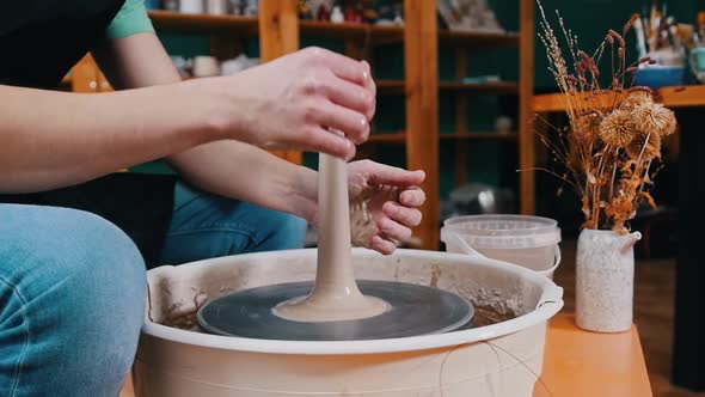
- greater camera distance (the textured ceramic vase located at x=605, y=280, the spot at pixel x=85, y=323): textured ceramic vase located at x=605, y=280
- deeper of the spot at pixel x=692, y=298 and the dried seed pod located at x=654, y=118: spot at pixel x=692, y=298
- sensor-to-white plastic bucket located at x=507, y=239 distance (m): 1.5
